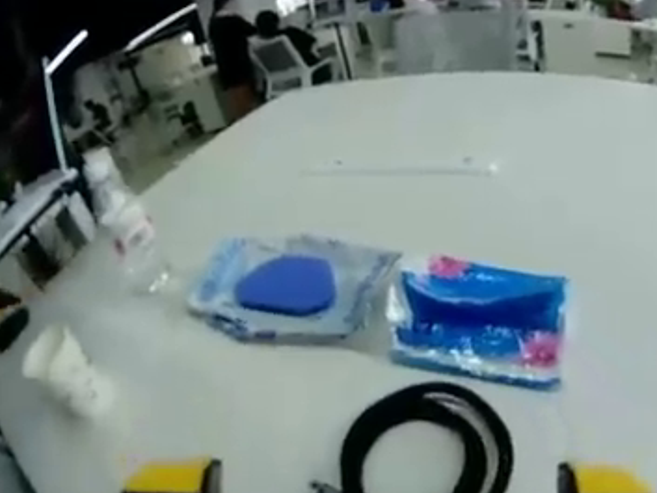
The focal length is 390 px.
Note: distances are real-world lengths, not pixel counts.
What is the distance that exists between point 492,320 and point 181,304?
334mm

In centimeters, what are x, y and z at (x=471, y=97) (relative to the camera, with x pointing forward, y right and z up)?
(73.6, 28.7, 32.0)

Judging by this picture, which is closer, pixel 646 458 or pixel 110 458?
pixel 646 458

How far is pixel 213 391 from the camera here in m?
0.31

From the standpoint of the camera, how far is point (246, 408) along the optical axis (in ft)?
0.93

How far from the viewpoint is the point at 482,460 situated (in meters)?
0.19

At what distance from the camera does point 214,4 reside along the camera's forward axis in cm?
312.5

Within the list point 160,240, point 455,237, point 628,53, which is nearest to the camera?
point 455,237

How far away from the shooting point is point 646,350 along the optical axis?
0.21 meters

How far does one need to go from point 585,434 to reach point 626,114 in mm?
647

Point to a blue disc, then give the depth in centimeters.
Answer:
(291, 287), 36.8 centimeters

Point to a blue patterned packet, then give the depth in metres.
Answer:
[484,319], 0.266 metres

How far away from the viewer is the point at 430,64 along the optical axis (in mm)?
1269

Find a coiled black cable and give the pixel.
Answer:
(425,464)

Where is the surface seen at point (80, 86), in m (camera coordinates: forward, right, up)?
(4.481, -3.634, 2.402)

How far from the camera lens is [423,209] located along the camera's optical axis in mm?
434

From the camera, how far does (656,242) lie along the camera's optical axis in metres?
0.28

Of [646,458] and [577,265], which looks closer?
[646,458]

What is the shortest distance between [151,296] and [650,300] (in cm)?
54.2

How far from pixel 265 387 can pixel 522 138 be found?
50.2 cm
